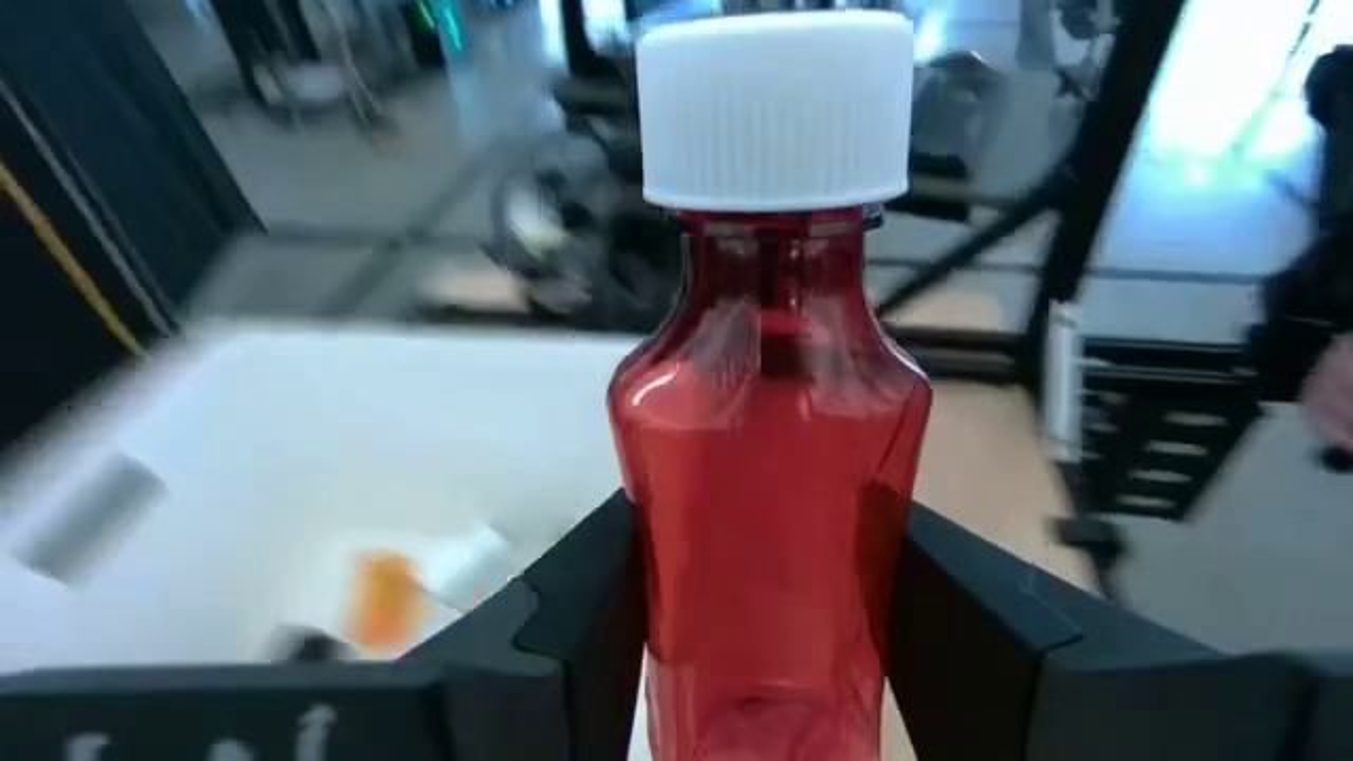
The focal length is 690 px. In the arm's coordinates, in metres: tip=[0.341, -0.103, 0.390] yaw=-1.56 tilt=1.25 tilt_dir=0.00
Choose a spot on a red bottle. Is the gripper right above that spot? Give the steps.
Red bottle: pixel (772, 423)
Going straight down, the gripper lands at: (745, 507)
Offset right in the picture: about 0.000 m
Offset up in the picture: about -0.016 m (measured in the arm's xy plane; from this camera angle, the point appears above the landing spot)
Picture right, in the arm's axes = (cos(yaw), sin(yaw)) = (cos(-1.56), sin(-1.56)) = (0.011, -1.000)
Picture up, in the arm's axes = (-sin(yaw), cos(yaw)) = (1.000, 0.011)
Move = offset right * picture right + offset up * picture up = 0.000 * (0.011, -1.000) + (-0.016) * (1.000, 0.011) = (-0.016, 0.000) m
Target = tip + move = (0.341, -0.103) + (-0.016, 0.000) = (0.325, -0.103) m
Distance to move = sqrt((-0.016)^2 + 0.000^2) = 0.016 m
Lined up (within 0.02 m)? 0.016 < 0.02, so yes
